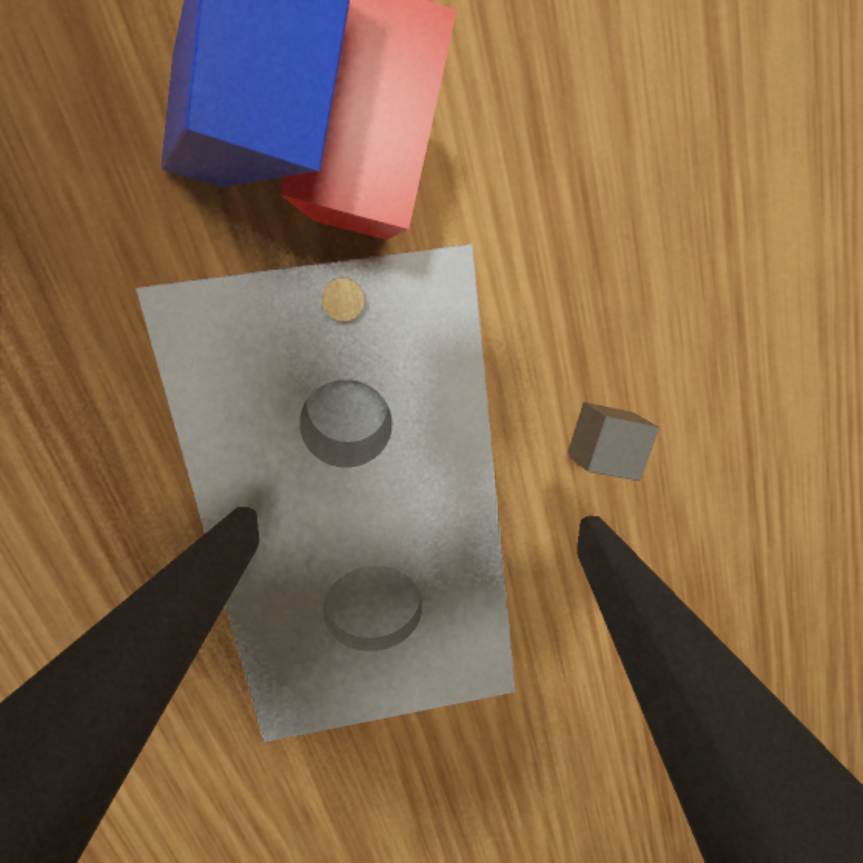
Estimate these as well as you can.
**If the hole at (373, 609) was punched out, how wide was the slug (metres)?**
0.045 m.

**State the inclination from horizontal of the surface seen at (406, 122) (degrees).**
0°.

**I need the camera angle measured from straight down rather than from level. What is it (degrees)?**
19°.

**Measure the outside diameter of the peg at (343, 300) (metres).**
0.015 m.

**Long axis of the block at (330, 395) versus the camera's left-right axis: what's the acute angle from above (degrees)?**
83°.

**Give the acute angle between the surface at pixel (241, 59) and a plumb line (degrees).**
71°.

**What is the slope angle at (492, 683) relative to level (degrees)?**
0°.

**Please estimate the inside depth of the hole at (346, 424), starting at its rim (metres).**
0.034 m.

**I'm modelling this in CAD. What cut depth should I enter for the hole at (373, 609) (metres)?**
0.010 m.

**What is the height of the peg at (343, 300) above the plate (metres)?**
0.011 m.

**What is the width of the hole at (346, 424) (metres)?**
0.037 m.

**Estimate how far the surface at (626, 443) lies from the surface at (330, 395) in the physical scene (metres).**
0.138 m.

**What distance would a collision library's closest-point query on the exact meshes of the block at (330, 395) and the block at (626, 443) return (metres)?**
0.045 m.

